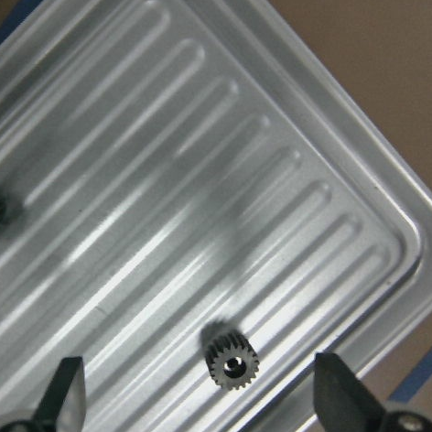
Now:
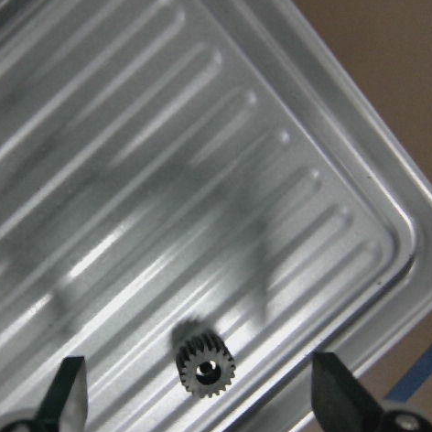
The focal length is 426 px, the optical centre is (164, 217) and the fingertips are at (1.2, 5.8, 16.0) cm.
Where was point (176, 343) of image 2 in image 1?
[205, 342]
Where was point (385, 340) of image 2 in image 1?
[396, 334]
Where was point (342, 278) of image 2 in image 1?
[354, 280]
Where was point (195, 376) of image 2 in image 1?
[223, 371]
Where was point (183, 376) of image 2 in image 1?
[212, 371]
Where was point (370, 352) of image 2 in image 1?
[382, 345]
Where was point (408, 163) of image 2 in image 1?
[410, 175]
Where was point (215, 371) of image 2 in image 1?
[241, 366]
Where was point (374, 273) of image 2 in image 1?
[384, 274]
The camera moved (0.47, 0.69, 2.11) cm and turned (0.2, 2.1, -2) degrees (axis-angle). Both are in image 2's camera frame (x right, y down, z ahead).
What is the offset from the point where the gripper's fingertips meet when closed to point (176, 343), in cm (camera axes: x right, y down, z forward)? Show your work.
Match in image 1: (205, 342)
Lens distortion: small
Corrected for the turn = (205, 342) rotated by (-0.2, -2.1, 2) degrees = (185, 344)
Parallax in x = 185 − 176 = 9 px, too small to triangulate
Estimated depth ≈ 17.3 cm
Right of the camera = (x − centre x) × depth ÷ focal length = (176 − 164) × 17.3 ÷ 426 = 0.5 cm
Down from the camera = (y − centre y) × depth ÷ focal length = (343 − 217) × 17.3 ÷ 426 = 5.1 cm
Offset = (right, down, depth) − fingertips = (0.5, 5.1, 17.3) − (1.2, 5.8, 16.0) = (-0.7, -0.7, 1.3) cm
Would closing now pinch that exact spot? maybe
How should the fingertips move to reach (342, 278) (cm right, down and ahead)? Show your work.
Match in image 1: (354, 280)
Lens distortion: small
Corrected for the turn = (354, 280) rotated by (-0.2, -2.1, 2) degrees = (333, 287)
Parallax in x = 333 − 342 = -9 px, too small to triangulate
Estimated depth ≈ 17.6 cm
Right of the camera = (x − centre x) × depth ÷ focal length = (342 − 164) × 17.6 ÷ 426 = 7.4 cm
Down from the camera = (y − centre y) × depth ÷ focal length = (278 − 217) × 17.6 ÷ 426 = 2.5 cm
Offset = (right, down, depth) − fingertips = (7.4, 2.5, 17.6) − (1.2, 5.8, 16.0) = (6.2, -3.3, 1.6) cm
Would closing now pinch that exact spot? no
